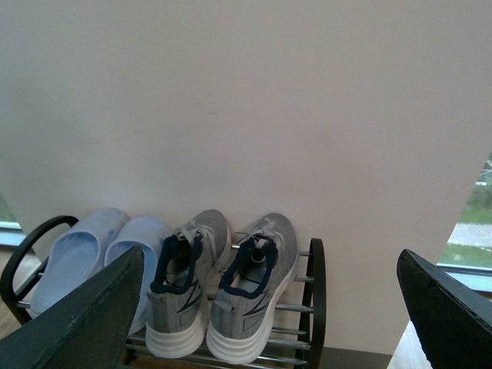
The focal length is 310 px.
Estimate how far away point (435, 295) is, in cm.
8.0
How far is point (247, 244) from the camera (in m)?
0.445
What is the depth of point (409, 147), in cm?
48.0
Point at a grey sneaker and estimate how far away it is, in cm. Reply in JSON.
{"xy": [251, 286], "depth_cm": 40.6}
